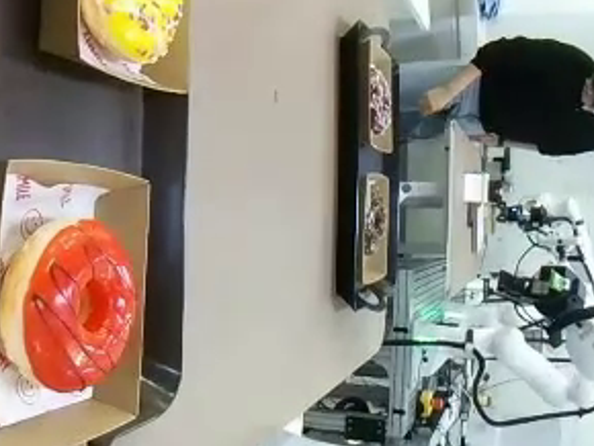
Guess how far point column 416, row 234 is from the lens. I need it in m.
The distance between the lens and point column 416, row 234 is 2.962 m.

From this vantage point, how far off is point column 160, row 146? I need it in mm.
The camera sees point column 160, row 146 at a depth of 490 mm.

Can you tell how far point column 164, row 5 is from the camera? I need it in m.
The distance from the camera to point column 164, row 5 is 0.443 m.

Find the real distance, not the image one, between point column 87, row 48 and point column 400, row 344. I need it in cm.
The actual distance between point column 87, row 48 and point column 400, row 344 is close to 230.2 cm.

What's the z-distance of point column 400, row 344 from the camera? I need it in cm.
In camera coordinates, point column 400, row 344 has a depth of 259.2 cm.

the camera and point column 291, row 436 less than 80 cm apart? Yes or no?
No.

